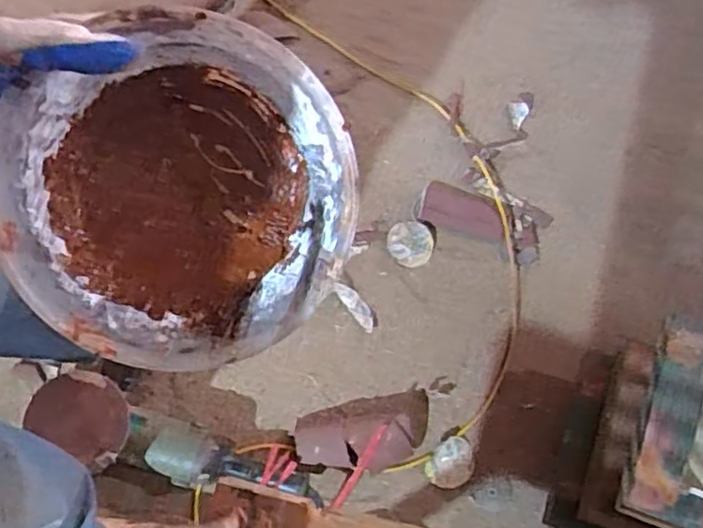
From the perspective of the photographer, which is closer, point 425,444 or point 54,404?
point 54,404

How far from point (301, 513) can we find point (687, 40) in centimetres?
135.3

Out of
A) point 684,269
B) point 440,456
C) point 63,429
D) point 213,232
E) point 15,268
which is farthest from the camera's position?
point 684,269

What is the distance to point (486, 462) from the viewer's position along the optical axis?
3.743 feet

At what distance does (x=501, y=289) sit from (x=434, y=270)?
0.13 m

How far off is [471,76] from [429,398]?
63.8 centimetres

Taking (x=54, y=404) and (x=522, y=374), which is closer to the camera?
(x=54, y=404)

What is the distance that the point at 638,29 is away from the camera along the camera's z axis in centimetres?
137.2

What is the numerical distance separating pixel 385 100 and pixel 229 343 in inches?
37.18

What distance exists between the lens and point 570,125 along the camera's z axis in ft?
4.33

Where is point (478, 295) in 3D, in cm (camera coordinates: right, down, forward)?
(23.0, 5.7, 121.6)

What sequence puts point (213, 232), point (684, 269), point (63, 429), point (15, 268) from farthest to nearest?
point (684, 269), point (63, 429), point (213, 232), point (15, 268)

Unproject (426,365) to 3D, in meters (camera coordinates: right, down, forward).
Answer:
(0.131, 0.177, 1.166)

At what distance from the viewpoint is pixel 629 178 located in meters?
1.29

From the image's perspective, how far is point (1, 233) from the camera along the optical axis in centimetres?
38.3

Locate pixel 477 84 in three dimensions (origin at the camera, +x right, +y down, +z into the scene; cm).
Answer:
(24.8, -35.4, 132.0)

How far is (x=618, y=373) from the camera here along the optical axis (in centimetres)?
104.8

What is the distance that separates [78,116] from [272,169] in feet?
0.42

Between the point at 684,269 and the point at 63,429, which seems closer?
the point at 63,429

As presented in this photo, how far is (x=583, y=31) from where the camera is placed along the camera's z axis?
1369mm

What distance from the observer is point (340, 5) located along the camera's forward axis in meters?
1.36

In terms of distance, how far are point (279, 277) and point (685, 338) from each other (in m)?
0.74

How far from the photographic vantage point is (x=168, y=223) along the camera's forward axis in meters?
0.46
